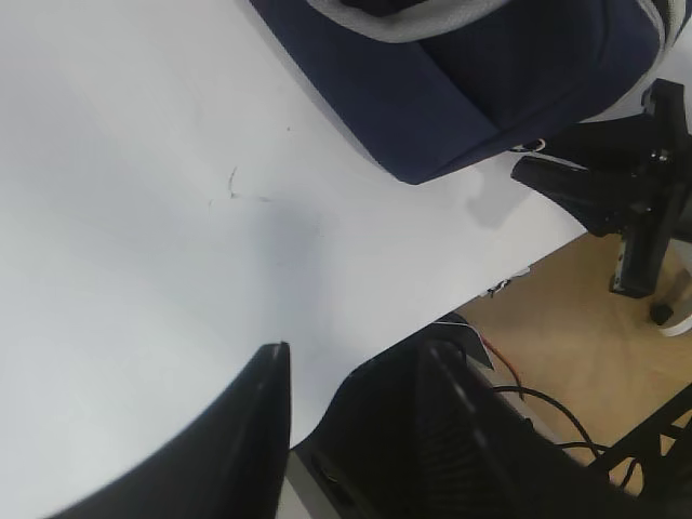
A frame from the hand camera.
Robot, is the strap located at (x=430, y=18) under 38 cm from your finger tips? yes
